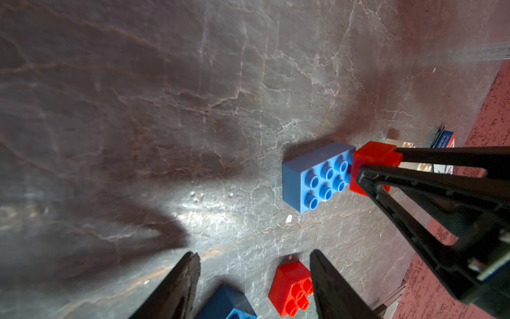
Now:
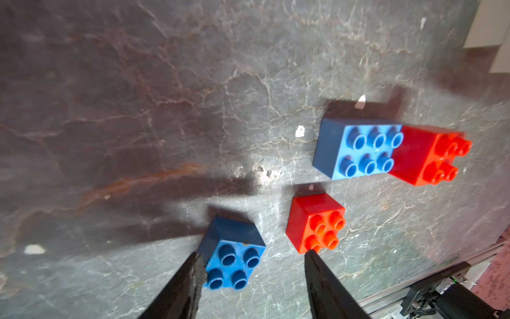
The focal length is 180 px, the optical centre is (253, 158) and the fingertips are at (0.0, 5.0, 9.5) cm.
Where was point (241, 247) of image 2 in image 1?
[244, 316]
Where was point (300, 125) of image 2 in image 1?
[289, 214]
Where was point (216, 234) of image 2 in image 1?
[227, 304]
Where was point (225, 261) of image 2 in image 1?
out of view
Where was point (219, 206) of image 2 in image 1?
[226, 280]
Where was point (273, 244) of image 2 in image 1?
[257, 307]
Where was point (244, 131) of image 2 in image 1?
[255, 221]
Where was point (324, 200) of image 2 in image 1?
[298, 267]
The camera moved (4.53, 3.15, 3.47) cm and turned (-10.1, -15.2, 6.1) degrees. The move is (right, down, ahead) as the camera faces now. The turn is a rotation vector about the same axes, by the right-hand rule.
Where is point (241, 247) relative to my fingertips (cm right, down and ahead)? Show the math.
Match in image 1: (244, 316)
Lens distortion: small
Corrected for the turn = (244, 316) rotated by (10.1, 15.2, -6.1) degrees = (304, 268)
Disparity in x = 304 - 241 = 63 px
Pixels from centre = 304 - 253 = 51 px
Depth = (focal length * move right - pixels from centre * move ahead) / disparity = (180 * 4.53 - 51 * 3.47) / 63 = (815.4 - 176.97) / 63 = 638.43 / 63 = 10.1 cm
Right of the camera: about -0.7 cm
Down from the camera: about 4.7 cm
Offset = (right, down, depth) - fingertips = (-0.7, 4.7, 10.1) - (0.0, 5.0, 9.5) = (-0.7, -0.3, 0.6) cm
Is that point where the fingertips would close? maybe
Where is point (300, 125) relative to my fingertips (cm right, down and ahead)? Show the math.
Match in image 1: (289, 214)
Lens distortion: small, but non-square pixels can throw off triangulation
Estimated depth: about 10.9 cm
Right of the camera = (x - centre x) * depth / focal length = (300 - 253) * 10.9 / 180 = 2.8 cm
Down from the camera = (y - centre y) * depth / focal length = (125 - 158) * 10.9 / 180 = -2.0 cm
Offset = (right, down, depth) - fingertips = (2.8, -2.0, 10.9) - (0.0, 5.0, 9.5) = (2.8, -7.0, 1.4) cm
Is that point where the fingertips would close? no
